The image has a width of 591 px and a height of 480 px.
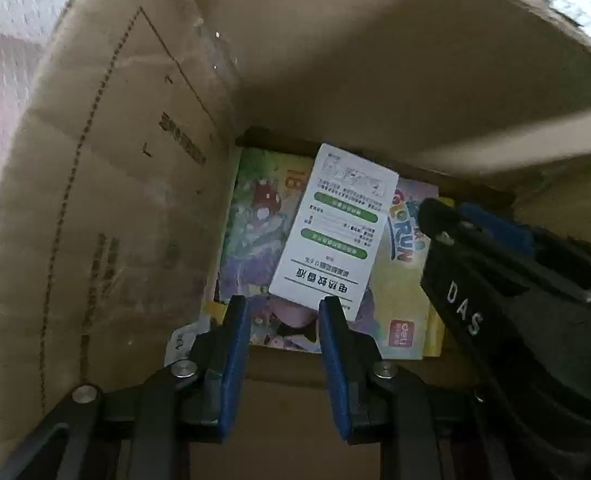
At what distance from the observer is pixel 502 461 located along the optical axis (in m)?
0.050

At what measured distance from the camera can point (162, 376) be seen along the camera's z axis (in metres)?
0.076

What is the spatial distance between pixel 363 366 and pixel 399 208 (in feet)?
0.558

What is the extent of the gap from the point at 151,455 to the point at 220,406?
23mm

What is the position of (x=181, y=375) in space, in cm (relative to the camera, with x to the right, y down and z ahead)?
(-2.9, 3.5, 7.8)

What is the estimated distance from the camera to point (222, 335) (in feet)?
0.317

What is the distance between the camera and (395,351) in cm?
23.6

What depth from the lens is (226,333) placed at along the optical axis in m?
0.098

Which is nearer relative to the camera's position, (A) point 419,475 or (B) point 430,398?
(A) point 419,475

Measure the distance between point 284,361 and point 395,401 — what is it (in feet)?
0.594

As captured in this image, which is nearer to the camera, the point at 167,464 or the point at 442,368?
the point at 167,464

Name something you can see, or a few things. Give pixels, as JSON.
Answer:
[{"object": "colourful booklet", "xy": [400, 289]}, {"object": "open cardboard box", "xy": [122, 207]}]

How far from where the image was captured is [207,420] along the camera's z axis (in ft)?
0.221

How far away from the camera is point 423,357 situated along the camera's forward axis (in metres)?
0.246

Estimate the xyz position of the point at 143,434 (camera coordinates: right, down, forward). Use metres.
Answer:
(-0.031, 0.041, 0.056)

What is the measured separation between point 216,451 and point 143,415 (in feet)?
0.717

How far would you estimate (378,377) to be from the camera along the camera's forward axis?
0.078 m
